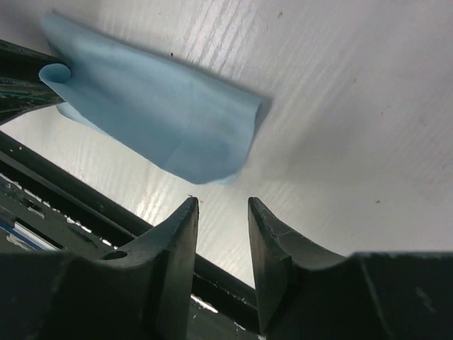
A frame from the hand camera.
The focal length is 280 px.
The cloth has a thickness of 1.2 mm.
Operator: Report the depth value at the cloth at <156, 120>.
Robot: 17.0 cm.
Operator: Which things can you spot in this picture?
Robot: A cloth, a pale tabletop and dark gripper parts.
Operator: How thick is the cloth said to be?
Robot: The cloth is said to be 1.2 mm thick.
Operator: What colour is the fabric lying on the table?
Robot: The fabric is a greyish blue.
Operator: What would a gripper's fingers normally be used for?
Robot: They are normally used for grasping and holding objects.
